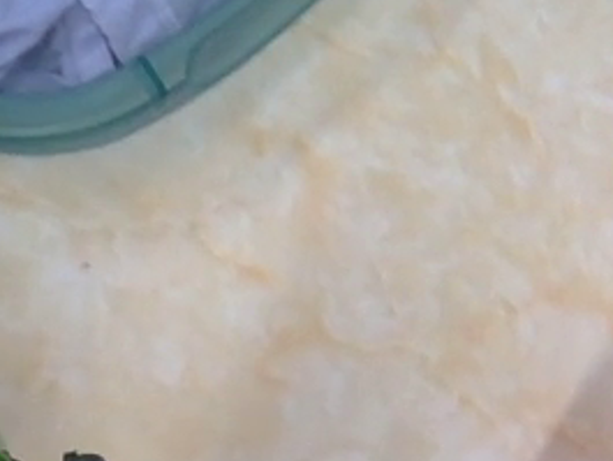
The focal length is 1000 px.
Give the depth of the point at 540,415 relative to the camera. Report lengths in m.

0.429 metres

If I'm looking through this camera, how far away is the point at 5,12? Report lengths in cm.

36.5 centimetres

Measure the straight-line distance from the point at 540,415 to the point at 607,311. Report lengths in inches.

2.2 inches

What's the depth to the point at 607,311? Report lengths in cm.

45.2 centimetres

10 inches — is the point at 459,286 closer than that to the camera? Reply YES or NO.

NO

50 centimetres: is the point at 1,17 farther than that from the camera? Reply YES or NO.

NO

